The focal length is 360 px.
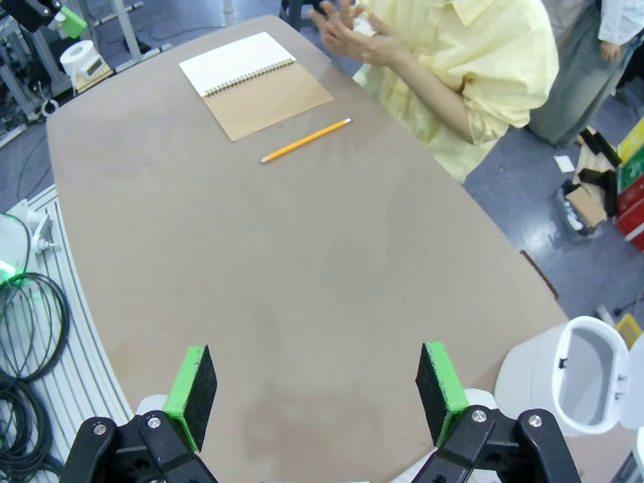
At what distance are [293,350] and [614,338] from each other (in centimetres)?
40.8

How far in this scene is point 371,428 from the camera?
411mm

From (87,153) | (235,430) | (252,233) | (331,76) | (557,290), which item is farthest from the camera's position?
(557,290)

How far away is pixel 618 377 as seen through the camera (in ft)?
1.038

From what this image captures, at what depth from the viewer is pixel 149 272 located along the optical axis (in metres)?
0.479

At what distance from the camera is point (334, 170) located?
56.9 centimetres

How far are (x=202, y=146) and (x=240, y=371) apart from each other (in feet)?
1.215

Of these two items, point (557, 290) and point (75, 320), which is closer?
point (75, 320)

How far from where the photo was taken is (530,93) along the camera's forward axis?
51.8 centimetres

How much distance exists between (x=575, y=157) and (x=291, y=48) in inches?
81.67

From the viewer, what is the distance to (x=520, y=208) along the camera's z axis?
1.694 metres

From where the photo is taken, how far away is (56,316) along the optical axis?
0.572 metres

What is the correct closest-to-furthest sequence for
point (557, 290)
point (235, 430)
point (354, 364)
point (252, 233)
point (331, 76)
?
point (235, 430)
point (354, 364)
point (252, 233)
point (331, 76)
point (557, 290)

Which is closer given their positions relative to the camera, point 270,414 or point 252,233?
point 270,414

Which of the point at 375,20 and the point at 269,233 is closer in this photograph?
the point at 269,233

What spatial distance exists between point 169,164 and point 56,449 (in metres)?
0.564

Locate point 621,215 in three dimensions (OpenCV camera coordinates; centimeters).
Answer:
(174.6, -19.7, 161.8)

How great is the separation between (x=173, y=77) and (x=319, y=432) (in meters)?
0.695

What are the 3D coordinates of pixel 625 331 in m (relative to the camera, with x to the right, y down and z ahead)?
(1.410, 0.380, 1.248)

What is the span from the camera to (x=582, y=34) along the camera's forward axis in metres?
1.148

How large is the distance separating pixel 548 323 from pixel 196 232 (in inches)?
21.57

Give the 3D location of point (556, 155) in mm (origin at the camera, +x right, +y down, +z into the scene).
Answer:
(1454, -583, 1888)

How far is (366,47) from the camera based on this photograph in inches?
21.86
